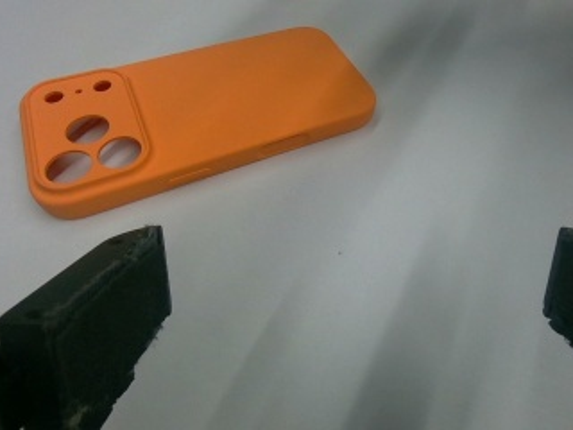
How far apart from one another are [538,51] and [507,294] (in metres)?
0.171

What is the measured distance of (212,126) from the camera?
174 millimetres

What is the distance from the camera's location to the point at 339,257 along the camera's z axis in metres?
0.150

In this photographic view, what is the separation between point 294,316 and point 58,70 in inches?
7.12

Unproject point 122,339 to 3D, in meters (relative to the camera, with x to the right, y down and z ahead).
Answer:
(-0.028, 0.021, 0.069)

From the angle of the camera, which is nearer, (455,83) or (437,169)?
(437,169)

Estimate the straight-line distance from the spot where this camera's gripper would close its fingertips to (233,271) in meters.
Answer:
0.055

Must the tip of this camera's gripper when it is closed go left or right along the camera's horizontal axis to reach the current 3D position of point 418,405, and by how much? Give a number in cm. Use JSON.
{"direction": "right", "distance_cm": 2.2}

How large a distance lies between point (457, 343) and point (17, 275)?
159 mm

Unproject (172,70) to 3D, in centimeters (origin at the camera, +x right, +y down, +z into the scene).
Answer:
(-5.5, -7.0, 19.4)

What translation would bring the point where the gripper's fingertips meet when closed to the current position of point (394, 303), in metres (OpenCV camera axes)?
(0.020, 0.025, 0.028)

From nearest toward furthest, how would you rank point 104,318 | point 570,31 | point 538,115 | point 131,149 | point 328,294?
point 104,318
point 328,294
point 131,149
point 538,115
point 570,31

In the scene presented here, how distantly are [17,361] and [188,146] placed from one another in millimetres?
121

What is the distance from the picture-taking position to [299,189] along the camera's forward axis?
0.169 m

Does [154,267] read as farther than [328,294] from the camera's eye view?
No

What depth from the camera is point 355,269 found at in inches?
5.80

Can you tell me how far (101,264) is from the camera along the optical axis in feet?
0.232

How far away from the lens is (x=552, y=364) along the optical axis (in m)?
0.126

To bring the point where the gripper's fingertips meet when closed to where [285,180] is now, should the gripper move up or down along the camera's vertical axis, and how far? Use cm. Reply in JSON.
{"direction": "up", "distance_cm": 2.3}

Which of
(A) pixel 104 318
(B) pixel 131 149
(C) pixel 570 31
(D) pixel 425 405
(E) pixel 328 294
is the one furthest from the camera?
(C) pixel 570 31

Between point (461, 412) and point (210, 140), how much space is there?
5.46 inches

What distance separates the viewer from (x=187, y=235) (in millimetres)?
157

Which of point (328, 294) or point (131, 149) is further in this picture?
point (131, 149)

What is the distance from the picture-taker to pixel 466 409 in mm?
120

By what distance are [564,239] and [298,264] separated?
9.2cm

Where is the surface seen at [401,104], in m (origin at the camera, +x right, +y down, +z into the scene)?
(0.060, -0.058, 0.198)

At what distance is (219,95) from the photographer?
0.184 m
